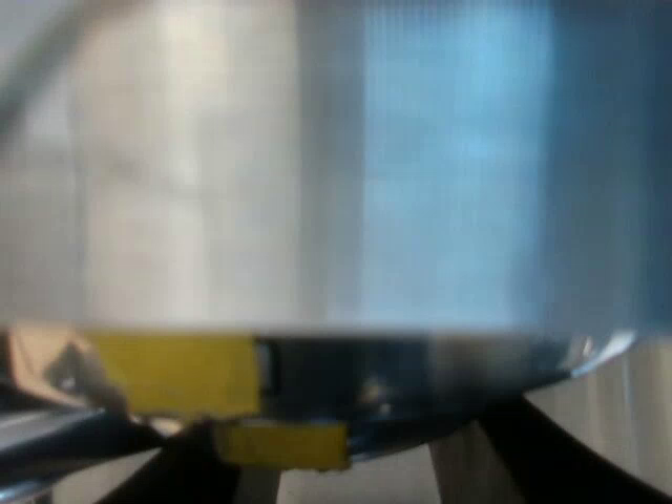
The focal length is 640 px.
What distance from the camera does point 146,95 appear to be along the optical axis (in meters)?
0.185

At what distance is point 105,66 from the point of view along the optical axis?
0.187 meters

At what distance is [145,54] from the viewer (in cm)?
18.6
